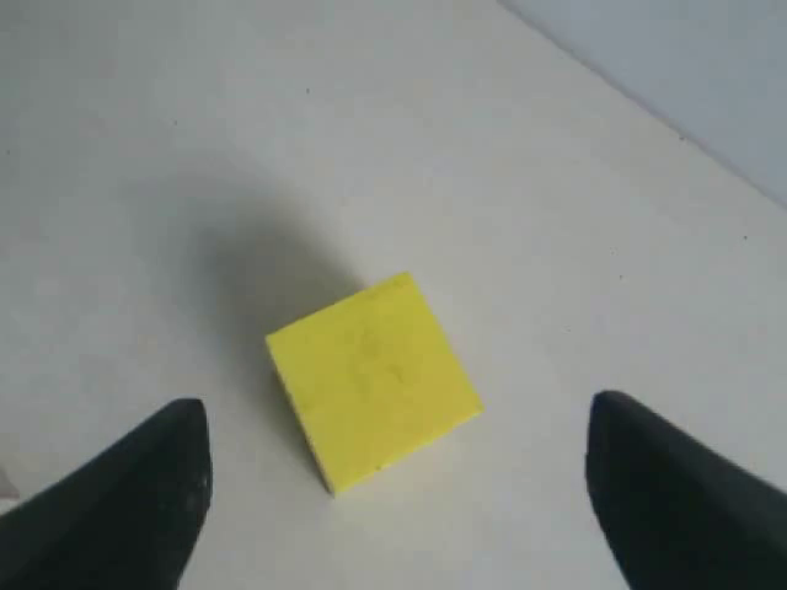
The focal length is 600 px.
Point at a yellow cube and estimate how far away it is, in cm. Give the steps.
Position in the image: (375, 380)
Endpoints: (297, 417), (447, 339)
Size in pixels = sqrt((447 - 297)^2 + (417 - 339)^2) = 169 px
Actual size ≈ 5.8 cm
Distance from the camera = focal length * actual size / size in pixels = 600 * 5.8 / 169 = 20.6 cm
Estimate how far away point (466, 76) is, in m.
0.338
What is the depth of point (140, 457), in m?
0.092
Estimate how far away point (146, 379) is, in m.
0.267
